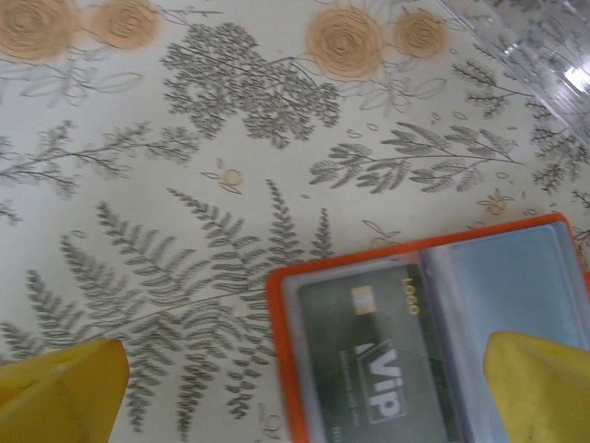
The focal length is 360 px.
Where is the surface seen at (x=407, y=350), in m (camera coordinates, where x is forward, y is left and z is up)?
(0.148, -0.045, -0.053)

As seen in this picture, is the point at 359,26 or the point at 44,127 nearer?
the point at 44,127

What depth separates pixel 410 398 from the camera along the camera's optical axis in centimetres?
14.5

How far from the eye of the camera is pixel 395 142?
6.92 inches

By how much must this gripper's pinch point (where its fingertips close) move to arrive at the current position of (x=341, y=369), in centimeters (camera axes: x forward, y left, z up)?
(5.2, -1.6, -2.5)

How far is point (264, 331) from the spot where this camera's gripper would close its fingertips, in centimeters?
6.2

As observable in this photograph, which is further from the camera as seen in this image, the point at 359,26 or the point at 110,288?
the point at 359,26

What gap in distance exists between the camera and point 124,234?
15.1cm

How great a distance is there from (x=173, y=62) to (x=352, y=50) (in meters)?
0.088

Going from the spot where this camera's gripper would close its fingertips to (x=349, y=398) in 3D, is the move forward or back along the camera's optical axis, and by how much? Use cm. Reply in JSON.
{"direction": "forward", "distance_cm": 5.0}

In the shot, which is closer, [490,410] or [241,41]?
[490,410]

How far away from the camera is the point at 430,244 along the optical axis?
163mm

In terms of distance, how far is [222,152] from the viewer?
16.3 centimetres

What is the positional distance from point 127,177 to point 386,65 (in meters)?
0.137

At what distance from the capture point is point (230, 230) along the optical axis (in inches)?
6.20

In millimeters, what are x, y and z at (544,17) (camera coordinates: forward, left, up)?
(202, -140, 116)

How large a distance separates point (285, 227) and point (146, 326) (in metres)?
0.071

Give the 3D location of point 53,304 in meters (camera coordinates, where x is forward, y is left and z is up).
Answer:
(0.143, 0.098, -0.033)

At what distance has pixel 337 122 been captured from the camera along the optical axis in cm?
17.3

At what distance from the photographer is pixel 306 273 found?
0.153m

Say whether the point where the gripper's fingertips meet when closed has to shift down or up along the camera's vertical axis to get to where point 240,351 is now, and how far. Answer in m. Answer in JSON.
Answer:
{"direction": "down", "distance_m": 0.019}

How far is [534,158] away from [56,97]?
0.232m

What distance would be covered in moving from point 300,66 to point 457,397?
0.540 ft

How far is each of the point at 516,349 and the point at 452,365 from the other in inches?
3.01

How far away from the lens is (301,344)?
14.7 cm
